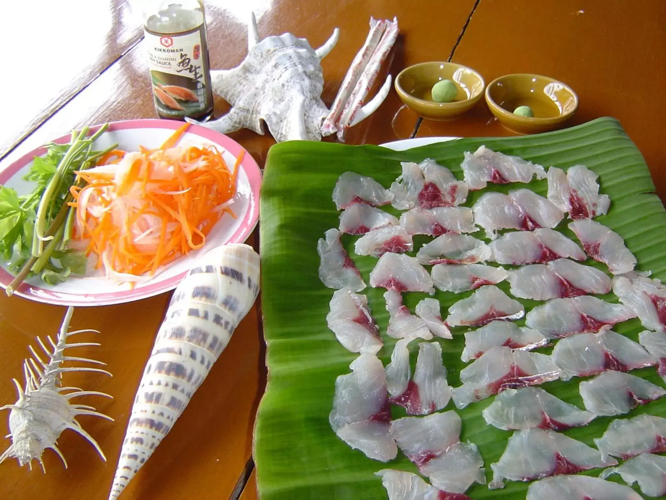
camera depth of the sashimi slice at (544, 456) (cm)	48.0
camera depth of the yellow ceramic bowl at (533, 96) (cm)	75.4
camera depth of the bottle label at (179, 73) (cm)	67.1
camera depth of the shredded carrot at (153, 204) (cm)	59.4
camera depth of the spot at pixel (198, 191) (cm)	60.7
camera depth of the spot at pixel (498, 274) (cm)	56.7
